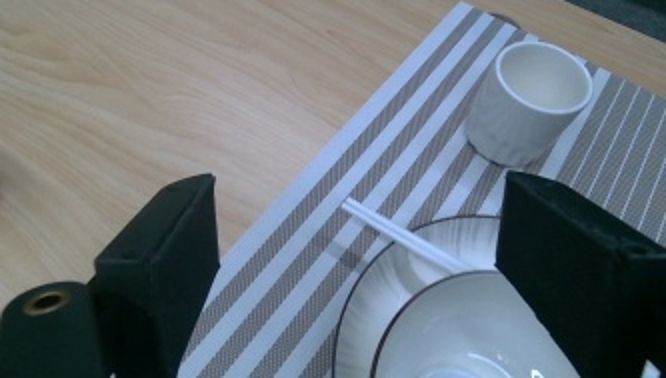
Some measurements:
Tell which is farther away: point (161,159) or the white plate seen at (363,317). Return JSON.
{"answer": "point (161,159)"}
What is the depth value of the bowl seen at (467,359) in inches? Return JSON.
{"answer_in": 9.2}
Which is closest to the camera between point (313,135) and the thin white utensil handle seen at (393,231)? Return JSON.
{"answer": "thin white utensil handle seen at (393,231)"}
